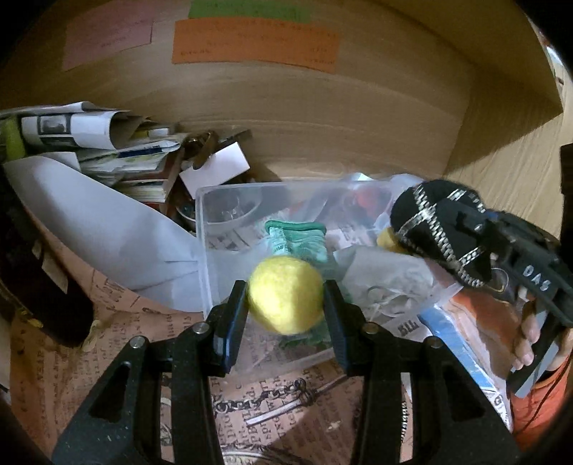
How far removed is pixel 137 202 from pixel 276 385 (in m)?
0.189

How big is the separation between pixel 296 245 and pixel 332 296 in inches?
3.19

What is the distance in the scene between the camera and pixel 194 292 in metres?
0.185

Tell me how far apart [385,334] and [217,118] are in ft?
0.927

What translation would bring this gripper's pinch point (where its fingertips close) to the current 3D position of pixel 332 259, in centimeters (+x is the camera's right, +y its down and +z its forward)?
(4.0, -1.1, 5.2)

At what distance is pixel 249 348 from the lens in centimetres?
16.1

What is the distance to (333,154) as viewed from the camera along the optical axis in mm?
322

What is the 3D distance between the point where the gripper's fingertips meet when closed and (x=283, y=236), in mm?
56

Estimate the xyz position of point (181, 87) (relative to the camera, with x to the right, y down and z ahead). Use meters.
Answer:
(-0.128, -0.175, 0.202)

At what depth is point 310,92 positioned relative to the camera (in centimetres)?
24.7

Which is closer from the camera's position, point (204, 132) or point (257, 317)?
point (257, 317)

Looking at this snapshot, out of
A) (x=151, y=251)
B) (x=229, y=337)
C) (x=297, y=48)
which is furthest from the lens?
(x=297, y=48)

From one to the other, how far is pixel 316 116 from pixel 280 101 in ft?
0.183

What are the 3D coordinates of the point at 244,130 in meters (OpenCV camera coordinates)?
(-0.055, -0.134, 0.266)

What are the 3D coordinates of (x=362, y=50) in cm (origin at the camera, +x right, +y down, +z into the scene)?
(10.4, -24.6, 21.0)

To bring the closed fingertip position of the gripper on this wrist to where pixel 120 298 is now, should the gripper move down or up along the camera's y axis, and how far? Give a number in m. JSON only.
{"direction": "down", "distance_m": 0.019}

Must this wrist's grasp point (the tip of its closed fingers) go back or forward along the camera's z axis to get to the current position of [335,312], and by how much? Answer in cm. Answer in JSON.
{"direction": "back", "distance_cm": 4.3}

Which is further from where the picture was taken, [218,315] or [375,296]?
[375,296]

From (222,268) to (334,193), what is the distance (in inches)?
5.87

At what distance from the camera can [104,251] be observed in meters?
0.137

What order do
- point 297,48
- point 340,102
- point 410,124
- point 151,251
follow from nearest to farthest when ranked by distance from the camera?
point 151,251 → point 297,48 → point 340,102 → point 410,124

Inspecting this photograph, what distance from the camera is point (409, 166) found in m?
0.370

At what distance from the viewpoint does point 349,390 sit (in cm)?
14.0

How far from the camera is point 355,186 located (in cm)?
24.6

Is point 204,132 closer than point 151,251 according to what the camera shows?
No

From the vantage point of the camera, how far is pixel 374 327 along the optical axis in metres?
0.074

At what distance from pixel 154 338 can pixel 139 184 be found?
0.458ft
